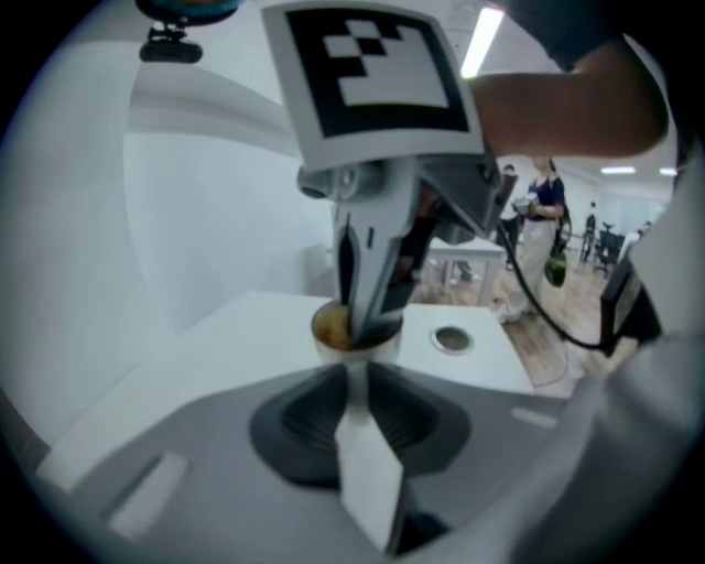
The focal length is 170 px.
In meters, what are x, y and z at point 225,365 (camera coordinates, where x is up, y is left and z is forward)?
(-0.130, 0.198, 0.203)

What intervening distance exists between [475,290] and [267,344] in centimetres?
238.0

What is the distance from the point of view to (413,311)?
30.5 centimetres

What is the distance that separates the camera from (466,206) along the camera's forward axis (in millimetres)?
68

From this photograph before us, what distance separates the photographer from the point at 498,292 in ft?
5.814

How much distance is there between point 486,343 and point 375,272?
0.776 feet

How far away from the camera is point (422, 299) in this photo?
1.833 m

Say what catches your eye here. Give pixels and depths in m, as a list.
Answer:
- round grommet (449, 339): 0.223 m
- cup (375, 348): 0.098 m

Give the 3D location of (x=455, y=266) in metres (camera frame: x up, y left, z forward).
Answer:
(0.225, -1.519, 2.245)

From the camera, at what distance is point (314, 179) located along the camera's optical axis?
0.103m

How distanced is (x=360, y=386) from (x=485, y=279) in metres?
0.967

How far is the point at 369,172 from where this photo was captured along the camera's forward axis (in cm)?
7.4

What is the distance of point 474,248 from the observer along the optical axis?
729 mm

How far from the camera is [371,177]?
2.97 inches

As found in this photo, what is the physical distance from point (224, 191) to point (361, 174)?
69.7 cm

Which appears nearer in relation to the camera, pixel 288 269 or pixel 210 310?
pixel 210 310

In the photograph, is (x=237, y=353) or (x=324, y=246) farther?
(x=324, y=246)

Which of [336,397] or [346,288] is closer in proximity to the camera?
[336,397]
